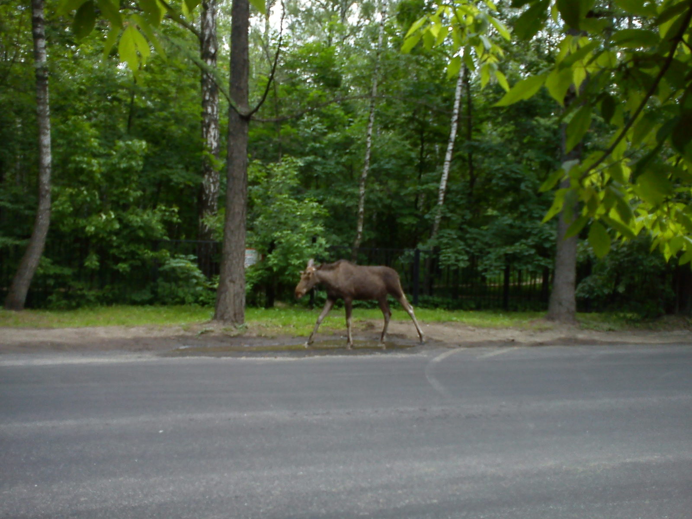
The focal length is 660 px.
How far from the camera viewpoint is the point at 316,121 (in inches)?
982

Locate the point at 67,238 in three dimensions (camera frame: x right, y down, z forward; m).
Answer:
(-7.64, -0.59, 18.00)

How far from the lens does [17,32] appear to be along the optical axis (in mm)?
17812

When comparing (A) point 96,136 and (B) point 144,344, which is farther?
(A) point 96,136

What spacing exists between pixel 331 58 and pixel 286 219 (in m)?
11.8

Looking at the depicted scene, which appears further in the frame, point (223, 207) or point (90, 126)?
point (223, 207)

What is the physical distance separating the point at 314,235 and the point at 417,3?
725 centimetres

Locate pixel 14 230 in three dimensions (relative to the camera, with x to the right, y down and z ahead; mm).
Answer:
(-8849, -767, 17469)

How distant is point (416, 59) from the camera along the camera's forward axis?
22.5 meters

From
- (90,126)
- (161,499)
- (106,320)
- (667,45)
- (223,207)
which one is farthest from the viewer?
(223,207)

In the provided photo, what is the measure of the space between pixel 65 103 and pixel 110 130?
1.46m

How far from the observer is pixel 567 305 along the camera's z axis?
1652 centimetres

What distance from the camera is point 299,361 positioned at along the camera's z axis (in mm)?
10602

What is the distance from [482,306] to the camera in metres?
21.6

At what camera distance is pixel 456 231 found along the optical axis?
21.4 metres

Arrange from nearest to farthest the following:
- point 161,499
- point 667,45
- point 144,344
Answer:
point 667,45 < point 161,499 < point 144,344

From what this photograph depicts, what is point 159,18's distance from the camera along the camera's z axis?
7.68 ft

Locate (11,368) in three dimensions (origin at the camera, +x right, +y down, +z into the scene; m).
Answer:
(-4.78, 1.56, 9.36)

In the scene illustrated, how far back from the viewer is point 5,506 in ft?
14.6

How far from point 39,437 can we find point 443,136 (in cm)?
2190

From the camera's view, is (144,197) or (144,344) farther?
(144,197)

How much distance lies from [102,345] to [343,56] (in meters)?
17.0

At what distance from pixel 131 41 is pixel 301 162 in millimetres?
17130
